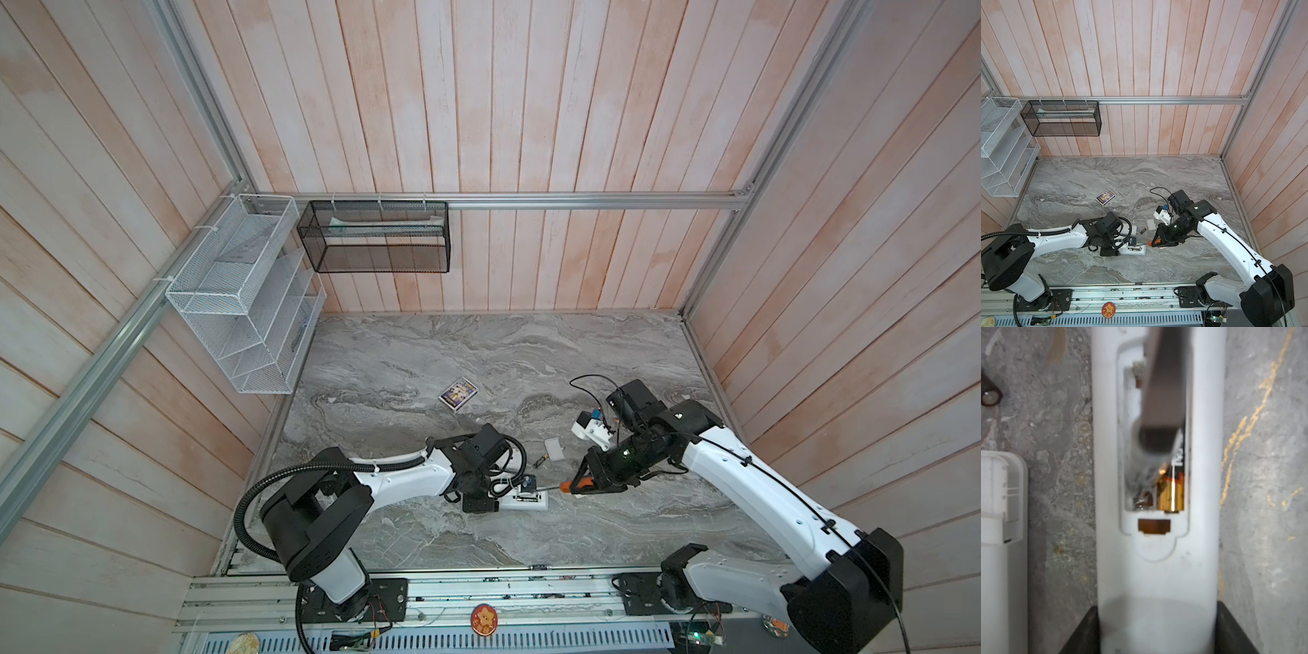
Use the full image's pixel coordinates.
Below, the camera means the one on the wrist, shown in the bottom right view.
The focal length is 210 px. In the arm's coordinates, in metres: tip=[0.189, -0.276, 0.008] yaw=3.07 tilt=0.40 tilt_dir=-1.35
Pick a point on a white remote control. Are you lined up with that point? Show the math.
White remote control: pixel (1159, 562)
Where the gripper would land: (1153, 618)
Offset right in the picture ≈ 0.004 m
Offset up in the picture ≈ 0.029 m
Picture right, in the arm's axes = (cos(yaw), sin(yaw)) = (cos(3.07), sin(3.07)) = (-0.997, 0.072)
Picture up, in the arm's axes = (-sin(yaw), cos(yaw)) = (-0.072, -0.997)
Move = offset right * picture right + offset up * picture up = 0.004 * (-0.997, 0.072) + 0.029 * (-0.072, -0.997) = (-0.006, -0.029) m
Target = tip + move = (0.189, -0.276) + (-0.006, -0.029) = (0.183, -0.305) m
Length of the move = sqrt((-0.006)^2 + (-0.029)^2) = 0.030 m
Lined up (within 0.02 m)? 0.030 >= 0.02, so no
